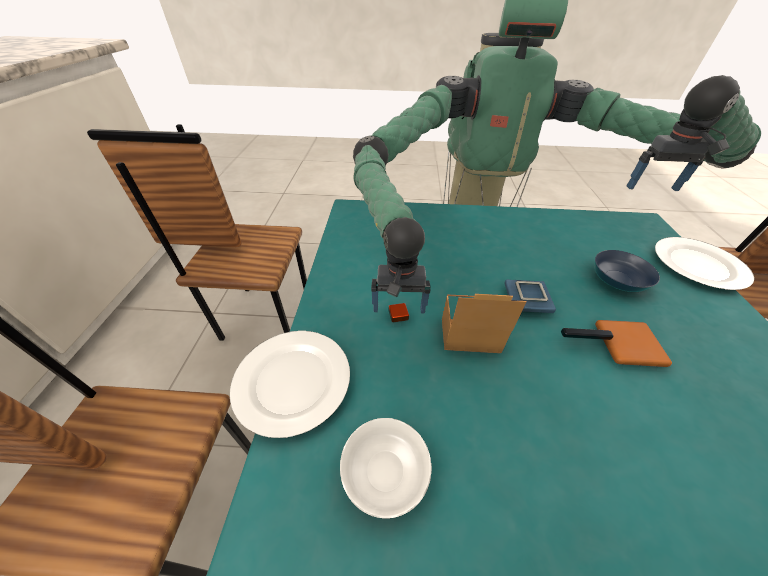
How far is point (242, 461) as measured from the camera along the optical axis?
1.317 m

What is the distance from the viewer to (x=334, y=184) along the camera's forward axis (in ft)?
9.992

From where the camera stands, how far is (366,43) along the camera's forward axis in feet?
16.647

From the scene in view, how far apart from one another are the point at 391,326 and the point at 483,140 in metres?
0.971

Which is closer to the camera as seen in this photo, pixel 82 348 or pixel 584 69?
pixel 82 348

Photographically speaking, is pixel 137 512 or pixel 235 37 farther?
pixel 235 37

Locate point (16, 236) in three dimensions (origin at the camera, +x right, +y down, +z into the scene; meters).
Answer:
(-1.508, -0.211, 1.310)

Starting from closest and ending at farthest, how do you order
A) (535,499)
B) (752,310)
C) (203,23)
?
(535,499) → (752,310) → (203,23)

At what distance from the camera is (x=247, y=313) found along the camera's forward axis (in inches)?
74.24

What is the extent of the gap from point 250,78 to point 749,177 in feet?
22.713

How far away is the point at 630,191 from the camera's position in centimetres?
302.7

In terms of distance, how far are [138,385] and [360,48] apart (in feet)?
18.587

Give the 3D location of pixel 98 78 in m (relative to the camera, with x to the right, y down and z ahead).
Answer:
(-1.452, -1.065, 1.622)

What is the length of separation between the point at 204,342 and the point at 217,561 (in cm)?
143.1

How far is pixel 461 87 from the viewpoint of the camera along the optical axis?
1.238 metres

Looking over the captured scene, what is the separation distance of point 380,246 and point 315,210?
1.796 metres

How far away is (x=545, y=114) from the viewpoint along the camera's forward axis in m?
1.277

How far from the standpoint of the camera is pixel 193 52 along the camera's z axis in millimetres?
5302

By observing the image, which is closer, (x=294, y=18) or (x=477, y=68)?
(x=477, y=68)

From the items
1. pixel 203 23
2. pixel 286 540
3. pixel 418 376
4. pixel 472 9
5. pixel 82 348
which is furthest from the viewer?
pixel 203 23

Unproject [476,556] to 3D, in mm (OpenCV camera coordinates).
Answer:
(148, 430, 511)

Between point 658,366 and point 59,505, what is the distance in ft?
4.962

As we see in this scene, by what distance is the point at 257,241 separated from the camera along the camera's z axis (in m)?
1.594
